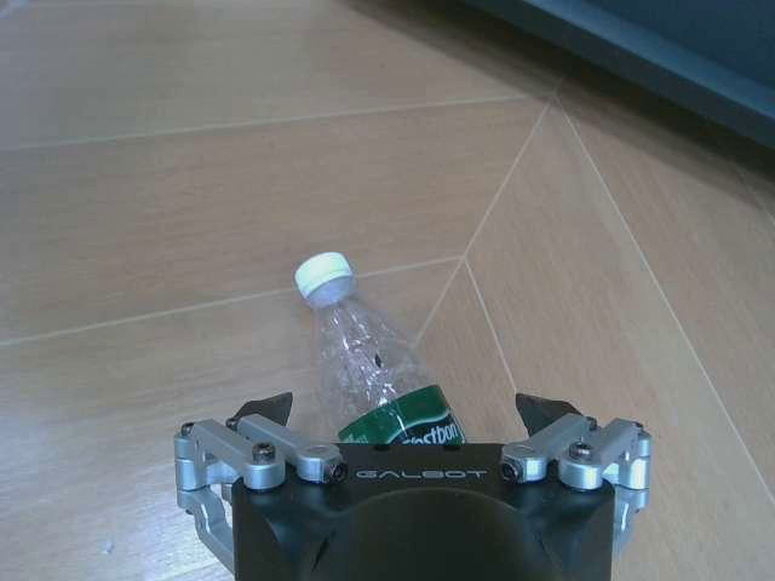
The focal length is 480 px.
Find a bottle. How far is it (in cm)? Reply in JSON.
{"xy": [380, 396], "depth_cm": 23.2}
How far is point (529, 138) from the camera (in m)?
0.397
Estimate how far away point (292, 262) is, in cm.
31.6
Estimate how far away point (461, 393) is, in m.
0.296
